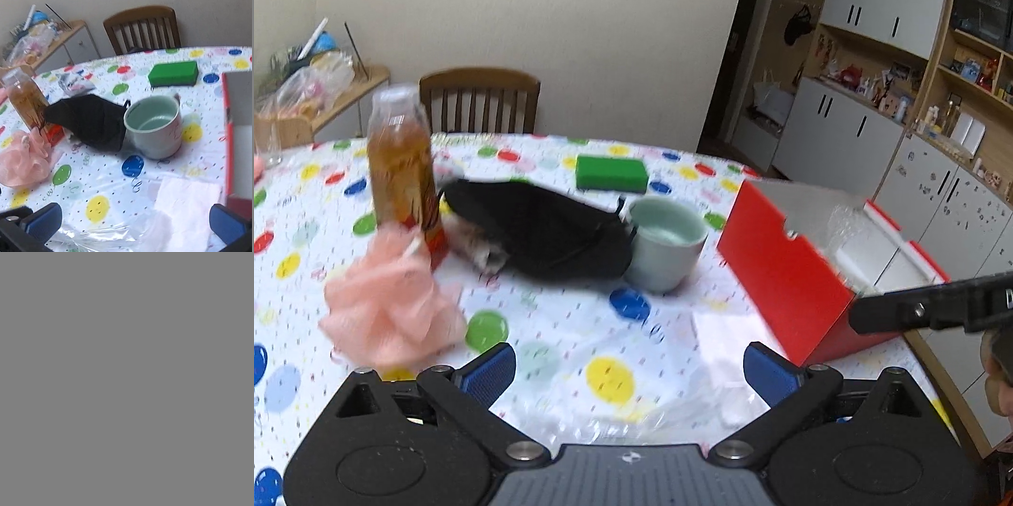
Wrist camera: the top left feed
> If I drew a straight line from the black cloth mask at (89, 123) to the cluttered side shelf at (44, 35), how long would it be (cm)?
about 80 centimetres
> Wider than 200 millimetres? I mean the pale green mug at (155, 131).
nope
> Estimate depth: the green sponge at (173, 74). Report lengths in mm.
about 465 millimetres
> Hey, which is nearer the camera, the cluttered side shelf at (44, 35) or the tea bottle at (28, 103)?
the tea bottle
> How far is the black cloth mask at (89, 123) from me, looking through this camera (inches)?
about 16 inches
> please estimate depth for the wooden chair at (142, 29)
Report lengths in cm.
about 116 centimetres
